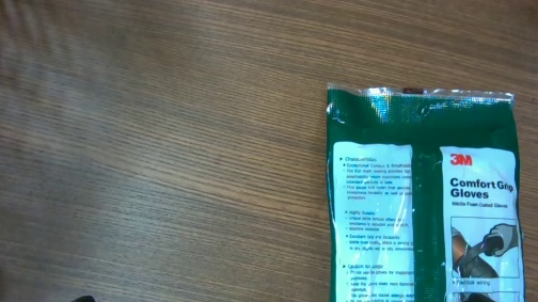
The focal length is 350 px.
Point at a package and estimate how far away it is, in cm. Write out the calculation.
Pixel: (424, 165)
Endpoints: (331, 235), (520, 234)
Size in pixels = √((520 - 331)² + (235 - 234)²) = 189 px
Physical size ≈ 12.7 cm
Distance = focal length · physical size / size in pixels = 350 · 12.7 / 189 = 23.5 cm
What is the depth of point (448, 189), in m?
0.227
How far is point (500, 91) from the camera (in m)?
0.254
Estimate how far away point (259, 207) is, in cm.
23.4
